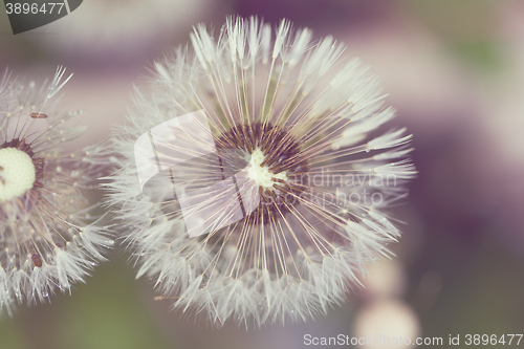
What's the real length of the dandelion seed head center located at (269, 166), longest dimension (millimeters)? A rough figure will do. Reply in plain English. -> The overall length of the dandelion seed head center located at (269, 166) works out to 12 millimetres.
